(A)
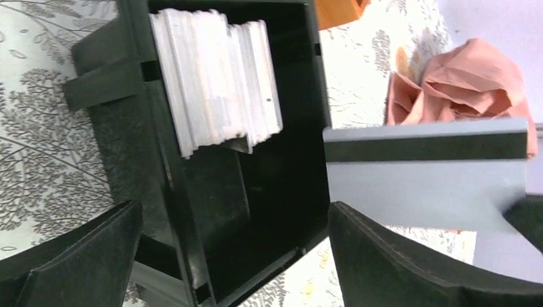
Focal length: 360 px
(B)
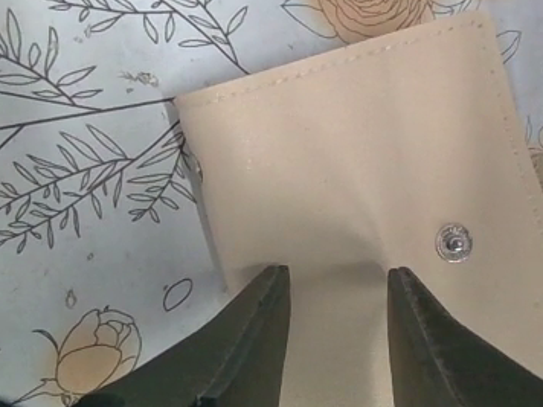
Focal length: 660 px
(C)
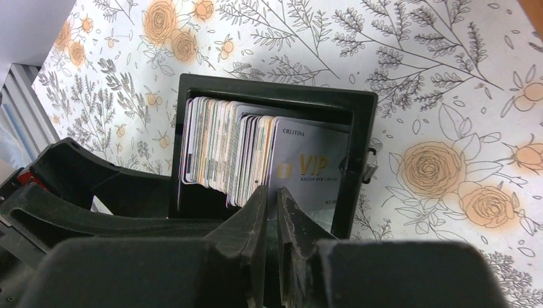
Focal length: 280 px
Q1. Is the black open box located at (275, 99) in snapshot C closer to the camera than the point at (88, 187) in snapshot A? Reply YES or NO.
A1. YES.

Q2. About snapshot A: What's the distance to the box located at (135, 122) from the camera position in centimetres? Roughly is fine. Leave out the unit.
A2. 14

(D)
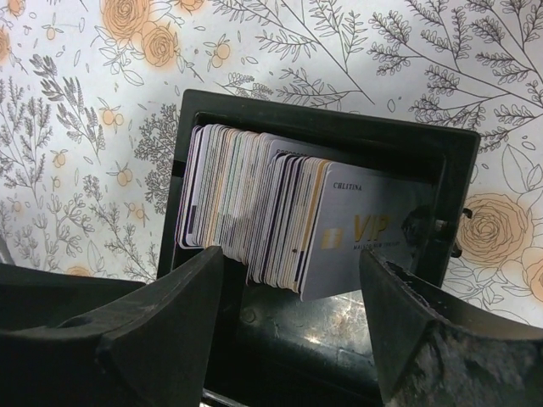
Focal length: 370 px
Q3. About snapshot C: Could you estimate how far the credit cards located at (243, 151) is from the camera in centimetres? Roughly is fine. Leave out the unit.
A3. 15

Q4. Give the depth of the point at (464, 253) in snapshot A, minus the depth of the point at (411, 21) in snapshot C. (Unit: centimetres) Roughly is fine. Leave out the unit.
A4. 54

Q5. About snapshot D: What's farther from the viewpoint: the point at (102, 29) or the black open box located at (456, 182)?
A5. point at (102, 29)

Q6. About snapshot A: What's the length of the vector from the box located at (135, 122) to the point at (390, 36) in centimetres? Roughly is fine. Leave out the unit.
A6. 40

